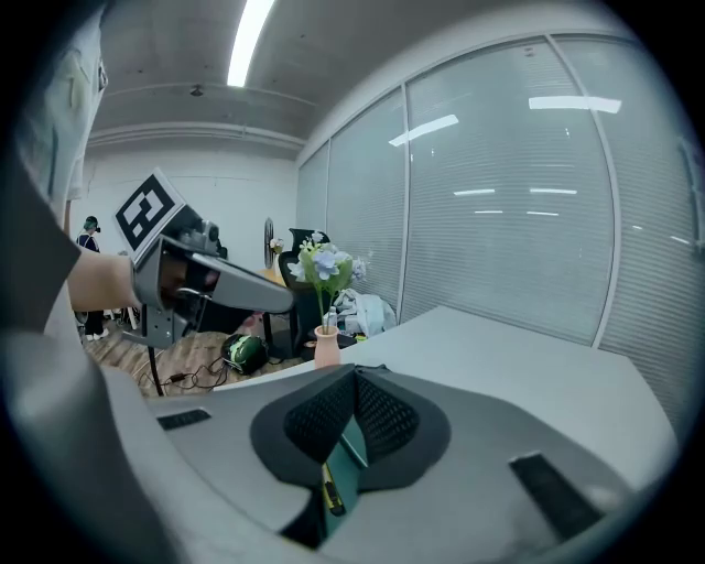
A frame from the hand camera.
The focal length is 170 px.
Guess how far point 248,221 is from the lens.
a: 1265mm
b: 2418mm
b

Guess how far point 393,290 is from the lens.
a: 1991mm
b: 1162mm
b

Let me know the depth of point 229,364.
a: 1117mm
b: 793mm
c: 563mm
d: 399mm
a

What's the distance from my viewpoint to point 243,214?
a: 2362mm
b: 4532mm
a

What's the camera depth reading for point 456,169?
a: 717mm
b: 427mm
a

